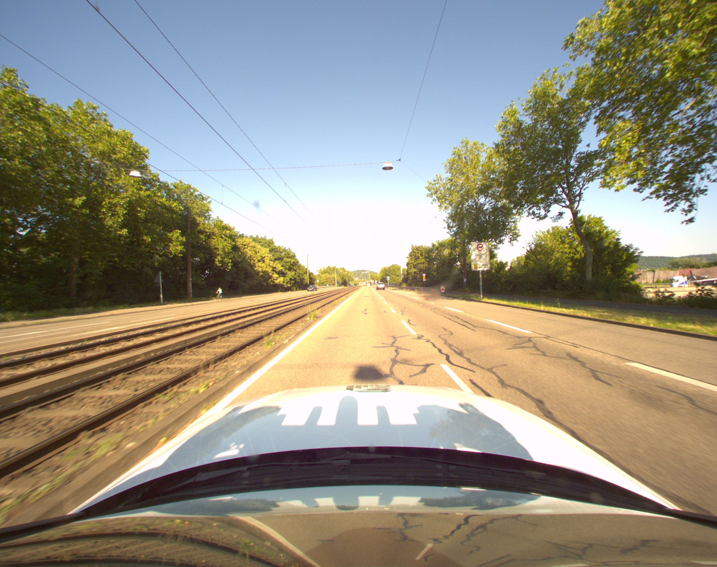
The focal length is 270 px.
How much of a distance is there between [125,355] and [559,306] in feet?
56.8

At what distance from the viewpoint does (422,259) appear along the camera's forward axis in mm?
63952

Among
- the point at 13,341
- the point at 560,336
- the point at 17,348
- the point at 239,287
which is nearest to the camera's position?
the point at 560,336

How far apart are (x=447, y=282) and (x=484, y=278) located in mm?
10836

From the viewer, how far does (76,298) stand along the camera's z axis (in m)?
25.0

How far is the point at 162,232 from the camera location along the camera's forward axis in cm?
3003

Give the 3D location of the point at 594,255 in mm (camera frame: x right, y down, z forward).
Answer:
(17950, -2071, 20240)

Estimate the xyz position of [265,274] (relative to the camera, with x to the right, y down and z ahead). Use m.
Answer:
(-19.43, -1.93, 57.35)

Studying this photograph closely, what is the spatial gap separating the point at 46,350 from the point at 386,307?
13.6m

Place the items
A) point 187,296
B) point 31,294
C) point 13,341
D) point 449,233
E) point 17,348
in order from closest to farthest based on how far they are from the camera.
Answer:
1. point 17,348
2. point 13,341
3. point 31,294
4. point 449,233
5. point 187,296

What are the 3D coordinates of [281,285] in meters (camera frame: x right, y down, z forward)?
(-19.34, 0.46, 69.28)

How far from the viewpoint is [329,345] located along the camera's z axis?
6.82 metres

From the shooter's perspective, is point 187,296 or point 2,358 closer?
point 2,358

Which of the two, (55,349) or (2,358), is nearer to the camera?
(2,358)

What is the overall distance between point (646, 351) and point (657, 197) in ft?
26.0

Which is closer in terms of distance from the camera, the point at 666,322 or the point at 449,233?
the point at 666,322

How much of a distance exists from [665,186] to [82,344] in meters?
19.6

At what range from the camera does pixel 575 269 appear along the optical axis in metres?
20.4

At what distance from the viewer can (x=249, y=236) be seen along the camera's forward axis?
6957cm

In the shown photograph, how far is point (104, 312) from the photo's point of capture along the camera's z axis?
23162 millimetres

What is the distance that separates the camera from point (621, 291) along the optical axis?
16.2m

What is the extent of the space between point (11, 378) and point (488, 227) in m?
29.0

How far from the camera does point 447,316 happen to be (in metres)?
12.2
